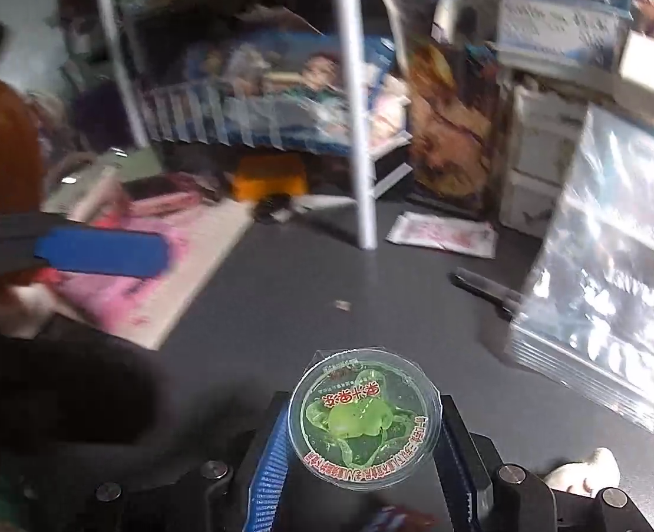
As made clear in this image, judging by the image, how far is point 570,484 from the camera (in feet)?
0.366

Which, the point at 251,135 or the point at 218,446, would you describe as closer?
the point at 218,446

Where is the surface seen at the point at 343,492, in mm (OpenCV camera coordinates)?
(6, 109, 151)

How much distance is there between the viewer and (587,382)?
164 millimetres

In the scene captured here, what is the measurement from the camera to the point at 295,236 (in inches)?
12.70

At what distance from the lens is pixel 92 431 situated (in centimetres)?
19.3

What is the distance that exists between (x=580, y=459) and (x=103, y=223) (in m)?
0.455

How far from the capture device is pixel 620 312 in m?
0.162

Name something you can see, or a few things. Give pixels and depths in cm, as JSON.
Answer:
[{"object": "dark desk", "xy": [299, 298], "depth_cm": 26.1}]

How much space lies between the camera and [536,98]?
0.215m

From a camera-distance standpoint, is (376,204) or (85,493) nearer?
(85,493)

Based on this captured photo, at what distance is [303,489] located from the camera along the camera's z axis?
15.5cm

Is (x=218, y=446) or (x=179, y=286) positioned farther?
(x=179, y=286)

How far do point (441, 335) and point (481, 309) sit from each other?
0.037 metres

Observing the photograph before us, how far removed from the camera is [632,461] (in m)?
0.124

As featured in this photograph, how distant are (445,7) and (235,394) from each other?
1.099 ft

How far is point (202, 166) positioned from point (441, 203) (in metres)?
0.285

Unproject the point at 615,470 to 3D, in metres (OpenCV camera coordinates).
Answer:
(0.136, 0.093, 0.109)
